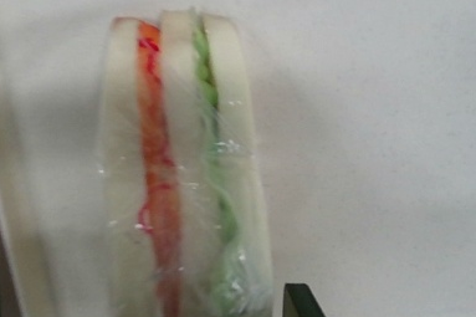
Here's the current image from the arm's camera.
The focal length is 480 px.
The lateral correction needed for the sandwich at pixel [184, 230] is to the right.
